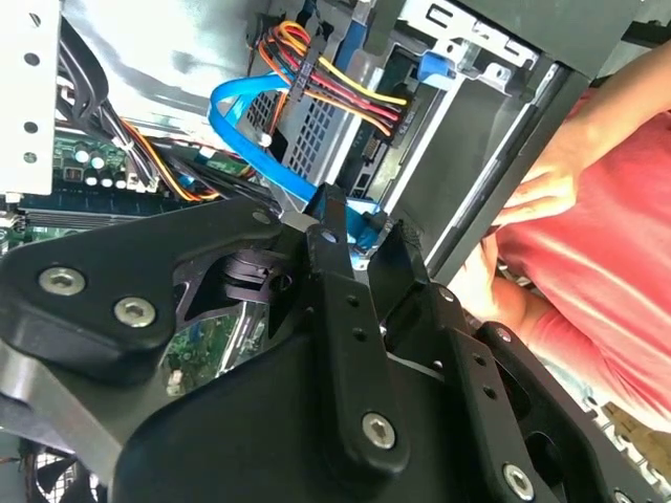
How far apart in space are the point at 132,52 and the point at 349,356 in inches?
10.71

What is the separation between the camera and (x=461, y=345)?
9.4 centimetres

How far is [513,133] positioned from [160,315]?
202 millimetres

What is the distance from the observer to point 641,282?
566mm

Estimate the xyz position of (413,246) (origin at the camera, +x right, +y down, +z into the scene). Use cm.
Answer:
(2.7, -0.1, 14.3)

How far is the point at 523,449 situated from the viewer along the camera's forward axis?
72mm

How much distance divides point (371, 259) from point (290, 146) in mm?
115

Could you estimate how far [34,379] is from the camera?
0.205 ft

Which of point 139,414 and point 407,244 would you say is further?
point 407,244

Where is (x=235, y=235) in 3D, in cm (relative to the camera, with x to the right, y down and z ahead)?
(-2.3, -0.3, 9.7)

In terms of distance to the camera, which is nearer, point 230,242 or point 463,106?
point 230,242

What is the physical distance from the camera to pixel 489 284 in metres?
0.559

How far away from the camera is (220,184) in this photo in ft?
0.877

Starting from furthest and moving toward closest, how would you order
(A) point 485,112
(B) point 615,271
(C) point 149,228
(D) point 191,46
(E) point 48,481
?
(B) point 615,271 > (E) point 48,481 > (D) point 191,46 > (A) point 485,112 > (C) point 149,228

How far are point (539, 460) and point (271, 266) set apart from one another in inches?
3.07

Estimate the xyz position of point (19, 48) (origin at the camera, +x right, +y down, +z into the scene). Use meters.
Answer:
(-0.084, -0.054, 0.110)

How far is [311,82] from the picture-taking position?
0.556 ft

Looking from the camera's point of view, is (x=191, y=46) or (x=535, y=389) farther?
(x=191, y=46)

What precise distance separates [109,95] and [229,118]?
97 mm

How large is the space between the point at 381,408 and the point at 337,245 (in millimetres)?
55

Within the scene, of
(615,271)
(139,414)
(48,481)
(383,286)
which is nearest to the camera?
(139,414)

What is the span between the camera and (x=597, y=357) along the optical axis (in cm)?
65.3

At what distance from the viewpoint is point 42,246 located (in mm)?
69
